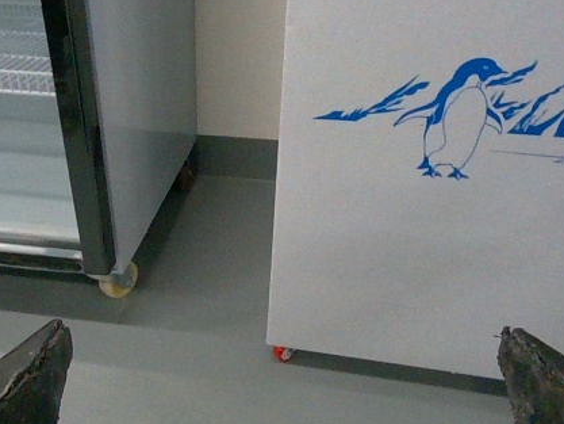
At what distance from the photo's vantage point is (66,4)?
54.6 centimetres

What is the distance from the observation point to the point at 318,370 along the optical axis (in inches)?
31.60

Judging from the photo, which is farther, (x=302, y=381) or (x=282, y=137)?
(x=302, y=381)

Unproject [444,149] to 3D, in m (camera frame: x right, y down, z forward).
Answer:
(0.160, -0.061, 0.553)

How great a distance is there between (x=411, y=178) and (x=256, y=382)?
0.40 metres

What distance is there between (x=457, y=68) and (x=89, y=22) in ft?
1.24

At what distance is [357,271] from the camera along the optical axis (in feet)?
2.09

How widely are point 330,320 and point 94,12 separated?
0.45 meters

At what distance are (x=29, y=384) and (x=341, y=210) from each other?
0.54 metres

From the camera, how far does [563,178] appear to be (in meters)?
0.55

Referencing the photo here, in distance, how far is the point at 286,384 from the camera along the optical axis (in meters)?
0.79

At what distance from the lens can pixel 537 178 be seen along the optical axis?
21.76 inches

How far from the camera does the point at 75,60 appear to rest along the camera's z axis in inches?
22.71

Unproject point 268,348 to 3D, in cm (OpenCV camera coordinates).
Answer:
(-2.2, 21.6, 84.9)

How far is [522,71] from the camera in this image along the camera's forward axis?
0.51 m

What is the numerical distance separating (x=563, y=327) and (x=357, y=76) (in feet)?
1.22

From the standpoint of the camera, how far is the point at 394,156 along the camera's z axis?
1.848 feet

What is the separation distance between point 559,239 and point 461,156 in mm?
140

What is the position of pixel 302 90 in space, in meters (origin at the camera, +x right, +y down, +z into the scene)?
(0.019, -0.120, 0.540)

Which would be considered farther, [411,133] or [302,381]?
[302,381]

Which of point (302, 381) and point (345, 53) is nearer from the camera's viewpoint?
point (345, 53)
